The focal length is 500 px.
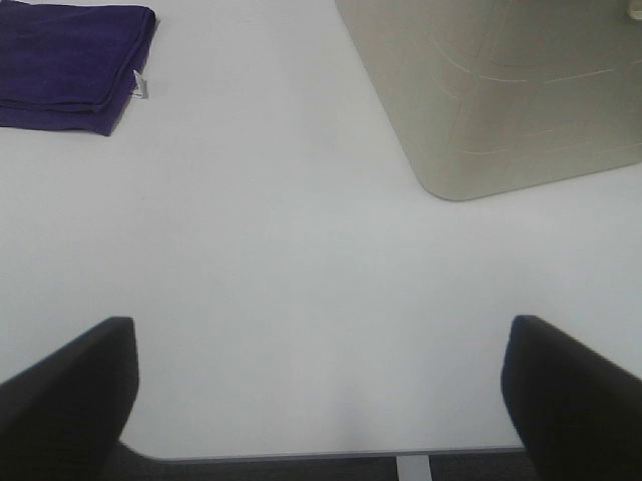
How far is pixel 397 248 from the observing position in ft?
1.250

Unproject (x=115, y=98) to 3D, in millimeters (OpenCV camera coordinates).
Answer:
(-186, -113, 458)

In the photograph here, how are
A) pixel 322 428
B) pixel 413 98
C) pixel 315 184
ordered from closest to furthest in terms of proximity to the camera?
pixel 322 428 < pixel 413 98 < pixel 315 184

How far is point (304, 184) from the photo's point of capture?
0.413 m

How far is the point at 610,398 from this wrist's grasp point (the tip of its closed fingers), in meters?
0.060

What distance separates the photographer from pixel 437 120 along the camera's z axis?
0.339m

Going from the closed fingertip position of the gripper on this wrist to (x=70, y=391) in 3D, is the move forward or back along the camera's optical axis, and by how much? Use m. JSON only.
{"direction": "back", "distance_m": 0.031}

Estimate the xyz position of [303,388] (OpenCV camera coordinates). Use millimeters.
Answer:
(-11, 106, 323)

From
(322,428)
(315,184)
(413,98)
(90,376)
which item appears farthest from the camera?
(315,184)

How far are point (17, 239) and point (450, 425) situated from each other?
335mm

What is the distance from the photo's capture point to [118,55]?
0.487m

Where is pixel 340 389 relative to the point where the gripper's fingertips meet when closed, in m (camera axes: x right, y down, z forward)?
(0.012, 0.075, 0.202)

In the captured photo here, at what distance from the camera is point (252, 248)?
38.0 cm

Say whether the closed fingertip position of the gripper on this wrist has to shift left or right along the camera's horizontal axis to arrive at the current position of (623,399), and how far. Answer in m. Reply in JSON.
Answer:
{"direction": "right", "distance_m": 0.049}

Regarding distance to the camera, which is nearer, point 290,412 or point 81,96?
point 290,412

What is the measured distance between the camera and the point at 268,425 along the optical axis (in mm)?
311

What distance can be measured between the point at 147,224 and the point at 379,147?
0.663 feet

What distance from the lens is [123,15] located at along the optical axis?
1.703 feet

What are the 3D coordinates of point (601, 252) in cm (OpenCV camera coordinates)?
(21.1, 2.2, 38.1)

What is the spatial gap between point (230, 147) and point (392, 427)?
0.259 metres

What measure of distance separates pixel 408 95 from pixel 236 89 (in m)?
0.179

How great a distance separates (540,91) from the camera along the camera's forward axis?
0.300 m

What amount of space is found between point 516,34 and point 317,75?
25.5 centimetres

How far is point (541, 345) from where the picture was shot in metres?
0.104

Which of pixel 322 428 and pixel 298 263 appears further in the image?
pixel 298 263

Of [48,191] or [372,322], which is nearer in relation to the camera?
[372,322]

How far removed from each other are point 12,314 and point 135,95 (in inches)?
8.69
